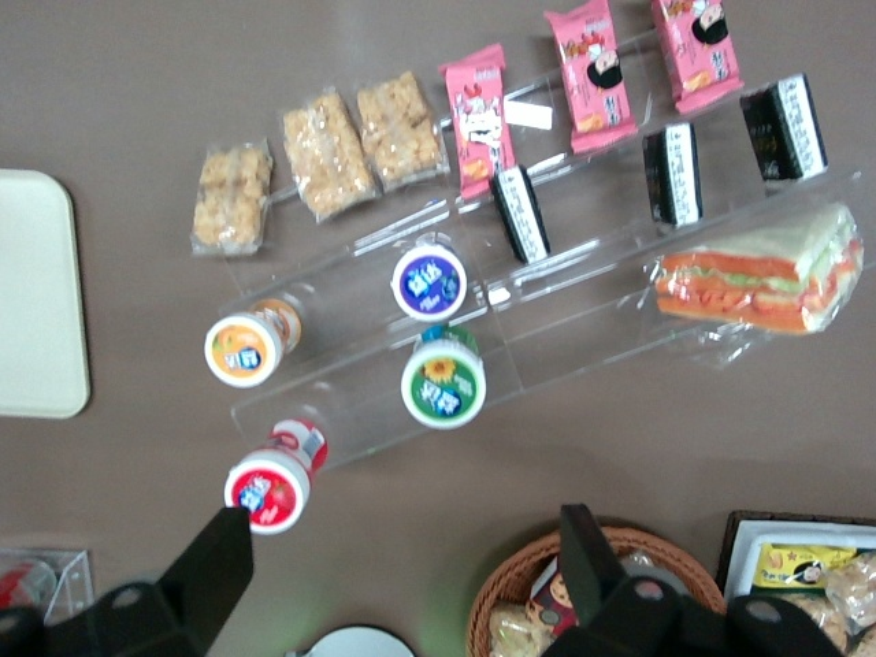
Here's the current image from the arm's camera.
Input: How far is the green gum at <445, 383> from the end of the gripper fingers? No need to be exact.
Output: 7 inches
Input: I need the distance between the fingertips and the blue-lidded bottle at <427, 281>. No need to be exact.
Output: 10 inches
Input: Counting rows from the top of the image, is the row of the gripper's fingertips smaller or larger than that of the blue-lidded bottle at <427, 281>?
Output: larger
